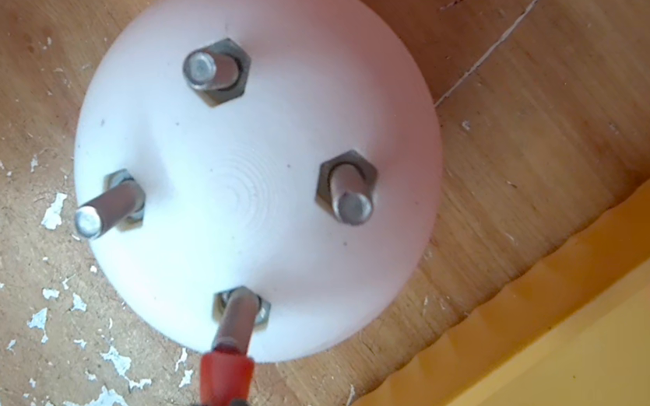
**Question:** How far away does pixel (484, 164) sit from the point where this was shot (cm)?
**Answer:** 24.3

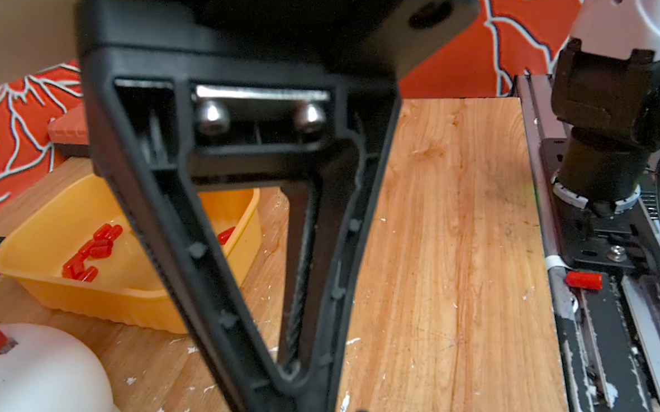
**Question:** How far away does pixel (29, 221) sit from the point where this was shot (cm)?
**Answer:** 36.6

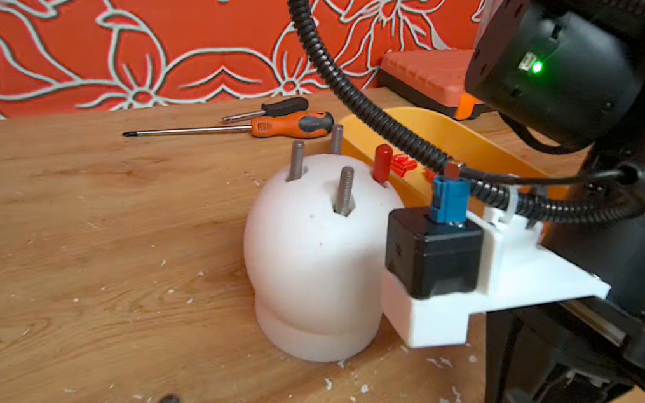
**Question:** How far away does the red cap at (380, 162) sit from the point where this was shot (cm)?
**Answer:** 27.4

